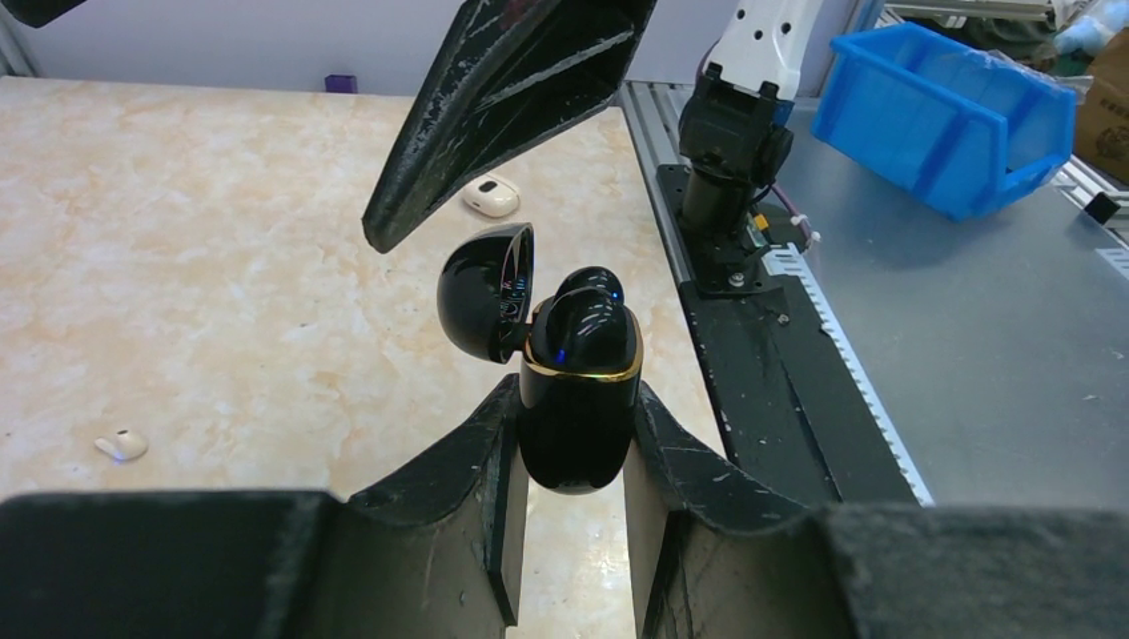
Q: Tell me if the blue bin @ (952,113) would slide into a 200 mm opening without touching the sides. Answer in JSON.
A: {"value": false}
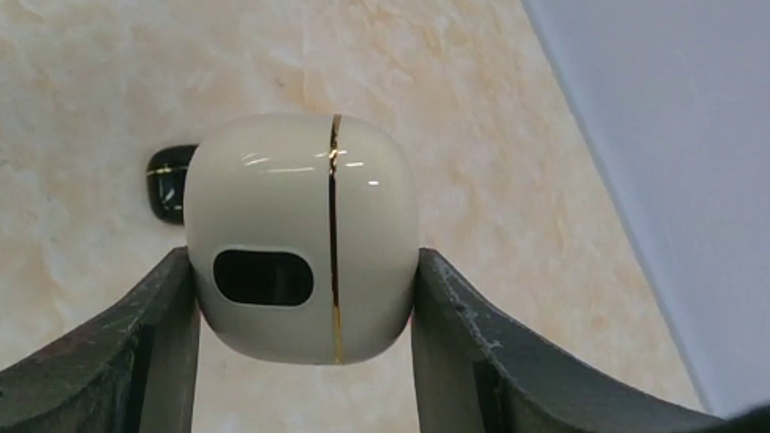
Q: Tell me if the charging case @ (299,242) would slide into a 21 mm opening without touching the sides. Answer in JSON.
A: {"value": false}
